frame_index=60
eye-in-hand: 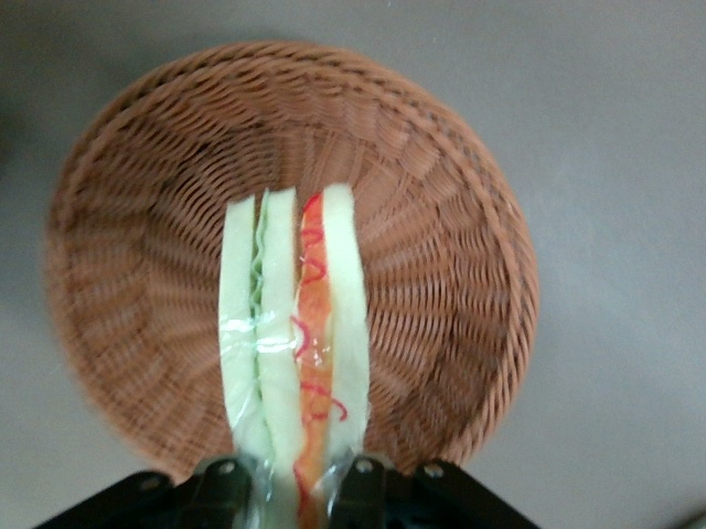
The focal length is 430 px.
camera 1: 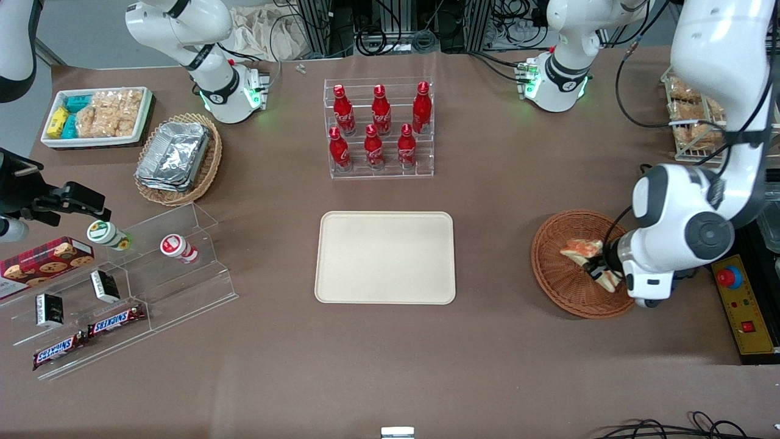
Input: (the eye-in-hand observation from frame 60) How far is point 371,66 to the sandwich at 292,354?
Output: 5.8 inches
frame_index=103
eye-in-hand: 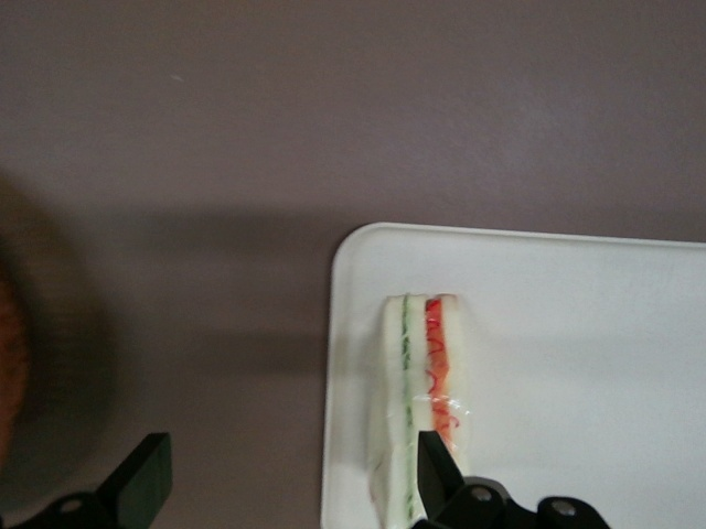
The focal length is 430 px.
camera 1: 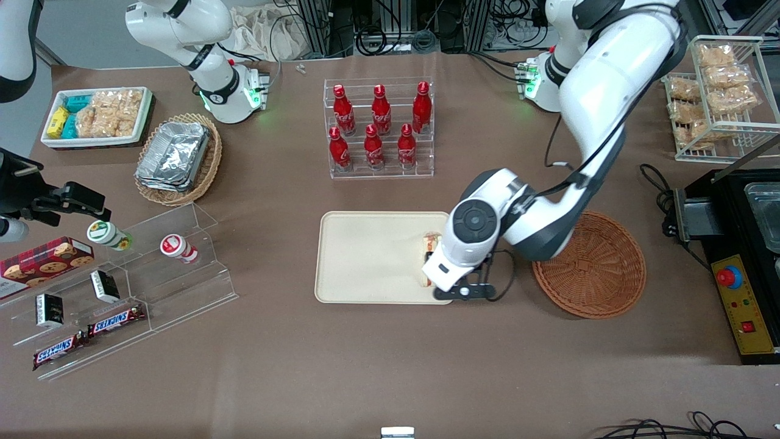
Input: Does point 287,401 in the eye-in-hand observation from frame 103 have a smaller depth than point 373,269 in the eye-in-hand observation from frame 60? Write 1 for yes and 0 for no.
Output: 0
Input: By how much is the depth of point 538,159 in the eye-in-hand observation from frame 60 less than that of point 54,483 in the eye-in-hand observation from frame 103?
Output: 3.2 inches
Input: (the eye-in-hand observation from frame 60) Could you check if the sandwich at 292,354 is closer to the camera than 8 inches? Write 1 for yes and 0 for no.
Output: 1
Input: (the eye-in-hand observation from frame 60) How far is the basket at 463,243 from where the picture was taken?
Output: 10.0 inches
